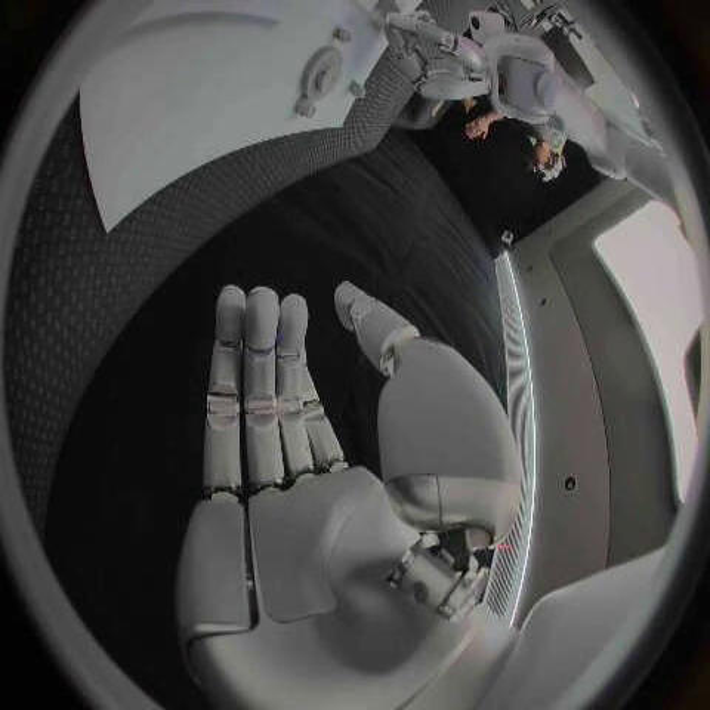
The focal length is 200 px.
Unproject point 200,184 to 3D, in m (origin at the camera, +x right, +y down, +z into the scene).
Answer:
(-0.149, -0.137, 0.140)

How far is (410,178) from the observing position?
4.414 ft

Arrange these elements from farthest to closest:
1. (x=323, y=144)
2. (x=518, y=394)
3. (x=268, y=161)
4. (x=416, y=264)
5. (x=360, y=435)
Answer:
(x=518, y=394), (x=416, y=264), (x=360, y=435), (x=323, y=144), (x=268, y=161)

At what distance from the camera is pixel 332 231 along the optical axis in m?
0.79

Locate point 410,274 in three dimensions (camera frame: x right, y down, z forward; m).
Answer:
(0.333, -0.346, 1.022)

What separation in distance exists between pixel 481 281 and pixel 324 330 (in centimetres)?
179.7

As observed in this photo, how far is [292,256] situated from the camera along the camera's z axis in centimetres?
67.1

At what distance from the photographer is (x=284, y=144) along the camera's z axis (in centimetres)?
21.0

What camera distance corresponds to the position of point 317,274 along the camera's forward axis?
0.71 m

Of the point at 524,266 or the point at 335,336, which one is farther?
the point at 524,266

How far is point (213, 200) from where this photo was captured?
172 mm

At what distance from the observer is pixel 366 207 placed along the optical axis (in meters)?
0.95

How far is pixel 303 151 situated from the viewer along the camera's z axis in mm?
260

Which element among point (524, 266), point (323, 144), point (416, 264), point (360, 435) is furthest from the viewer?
point (524, 266)

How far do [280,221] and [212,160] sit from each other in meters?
0.61

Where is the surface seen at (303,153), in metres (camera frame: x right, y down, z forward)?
(-0.074, -0.267, 0.264)

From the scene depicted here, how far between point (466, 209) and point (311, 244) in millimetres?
2449

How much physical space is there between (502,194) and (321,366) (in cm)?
282.8

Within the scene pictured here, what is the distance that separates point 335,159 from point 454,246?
149.5cm

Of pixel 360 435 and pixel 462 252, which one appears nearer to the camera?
pixel 360 435

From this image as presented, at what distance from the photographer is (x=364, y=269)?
845mm

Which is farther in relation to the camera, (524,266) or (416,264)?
(524,266)

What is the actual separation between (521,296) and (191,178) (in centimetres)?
281.7
